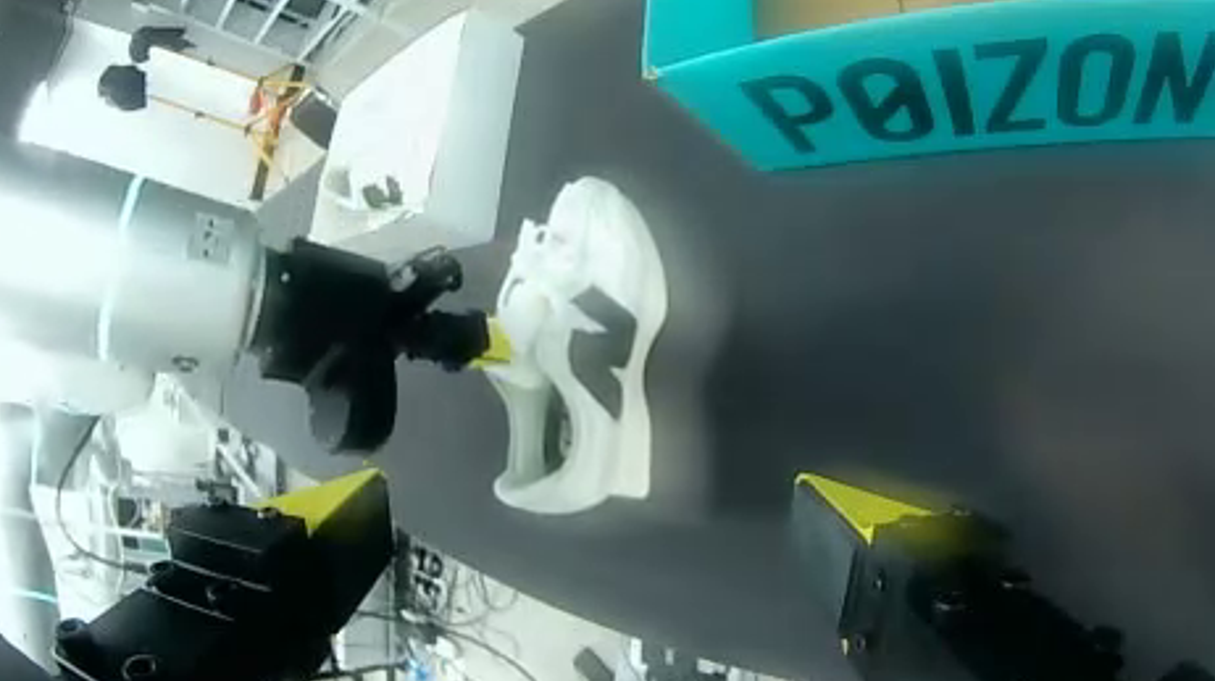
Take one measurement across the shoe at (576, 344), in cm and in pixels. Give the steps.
Actual size ≈ 28.1 cm
Edges: (560, 511), (593, 179)
Size in the image = sqrt((593 - 560)^2 + (511 - 179)^2) = 334 px
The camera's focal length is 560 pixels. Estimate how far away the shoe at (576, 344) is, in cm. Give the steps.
Depth = focal length * actual size / size in the image = 560 * 28.1 / 334 = 47.1 cm
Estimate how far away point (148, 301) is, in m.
0.198
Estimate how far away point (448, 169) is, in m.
0.584
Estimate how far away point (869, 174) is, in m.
0.370
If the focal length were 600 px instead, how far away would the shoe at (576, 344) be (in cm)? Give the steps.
Depth = focal length * actual size / size in the image = 600 * 28.1 / 334 = 50.5 cm
